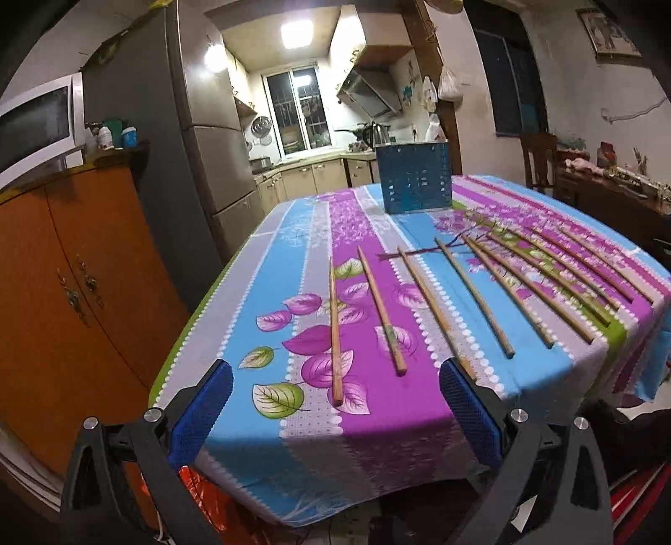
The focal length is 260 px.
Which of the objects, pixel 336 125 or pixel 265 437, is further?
pixel 336 125

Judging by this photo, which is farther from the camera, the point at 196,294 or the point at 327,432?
the point at 196,294

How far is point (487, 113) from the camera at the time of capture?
4.203 feet

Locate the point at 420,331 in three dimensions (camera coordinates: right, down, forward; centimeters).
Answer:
(7.5, 4.0, 21.5)

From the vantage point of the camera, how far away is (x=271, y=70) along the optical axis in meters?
2.596

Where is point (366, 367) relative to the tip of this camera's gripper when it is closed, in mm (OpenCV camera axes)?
(25, 30, 65)

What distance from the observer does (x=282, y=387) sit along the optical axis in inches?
7.61

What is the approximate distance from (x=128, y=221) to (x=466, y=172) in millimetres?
1882

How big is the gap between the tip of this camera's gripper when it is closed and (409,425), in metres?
0.076

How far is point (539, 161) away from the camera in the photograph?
1406mm

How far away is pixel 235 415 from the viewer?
0.173 meters

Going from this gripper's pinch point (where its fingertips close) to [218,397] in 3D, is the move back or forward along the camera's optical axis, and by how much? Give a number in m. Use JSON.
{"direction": "back", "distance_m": 0.037}

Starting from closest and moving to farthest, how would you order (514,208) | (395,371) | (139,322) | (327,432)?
(327,432) < (395,371) < (514,208) < (139,322)

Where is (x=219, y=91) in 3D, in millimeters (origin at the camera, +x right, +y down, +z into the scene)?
(-545, -921, 872)

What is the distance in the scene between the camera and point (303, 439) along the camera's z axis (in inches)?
5.95

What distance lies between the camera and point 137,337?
61.2 cm

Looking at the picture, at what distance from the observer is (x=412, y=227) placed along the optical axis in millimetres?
423

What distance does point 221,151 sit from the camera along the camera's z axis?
902 millimetres

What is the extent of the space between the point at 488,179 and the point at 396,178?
49.5cm

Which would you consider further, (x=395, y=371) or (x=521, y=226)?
(x=521, y=226)

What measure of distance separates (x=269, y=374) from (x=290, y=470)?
0.085 meters

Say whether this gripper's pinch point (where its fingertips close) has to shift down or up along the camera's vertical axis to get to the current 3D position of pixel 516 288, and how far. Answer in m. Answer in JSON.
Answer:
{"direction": "up", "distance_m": 0.032}

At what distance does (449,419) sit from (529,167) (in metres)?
2.212

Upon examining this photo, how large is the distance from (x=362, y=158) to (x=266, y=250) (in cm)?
168.1

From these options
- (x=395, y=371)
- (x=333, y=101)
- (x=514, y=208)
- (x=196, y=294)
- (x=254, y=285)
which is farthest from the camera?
(x=333, y=101)

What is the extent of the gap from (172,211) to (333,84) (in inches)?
130.43

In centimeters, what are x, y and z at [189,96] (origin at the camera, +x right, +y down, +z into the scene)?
(-52.1, -68.0, 62.9)
